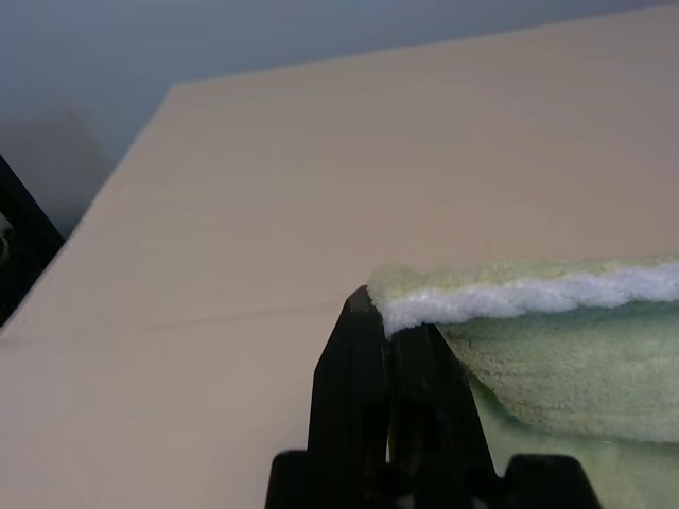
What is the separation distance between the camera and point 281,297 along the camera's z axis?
0.312 m

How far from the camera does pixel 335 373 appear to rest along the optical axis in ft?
0.271

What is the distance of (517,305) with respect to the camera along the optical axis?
0.109 m

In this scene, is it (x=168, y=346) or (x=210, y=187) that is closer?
(x=168, y=346)

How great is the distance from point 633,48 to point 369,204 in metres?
0.488

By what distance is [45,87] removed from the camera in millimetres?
792

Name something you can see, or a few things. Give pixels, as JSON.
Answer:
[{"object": "white cord", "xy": [508, 297]}]

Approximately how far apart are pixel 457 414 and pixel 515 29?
2.608 feet

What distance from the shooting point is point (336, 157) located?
0.457m

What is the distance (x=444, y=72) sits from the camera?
1.958 feet

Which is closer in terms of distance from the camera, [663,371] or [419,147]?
[663,371]

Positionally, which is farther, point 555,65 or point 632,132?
point 555,65

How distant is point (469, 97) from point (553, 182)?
0.207 m

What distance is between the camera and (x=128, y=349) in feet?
0.961

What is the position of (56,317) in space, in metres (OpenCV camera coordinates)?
(-0.226, 0.048, 0.326)

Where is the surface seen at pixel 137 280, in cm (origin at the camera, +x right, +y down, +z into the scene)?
(-17.1, 1.9, 34.7)

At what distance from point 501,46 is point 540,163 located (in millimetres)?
355

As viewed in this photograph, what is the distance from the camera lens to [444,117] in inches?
19.45
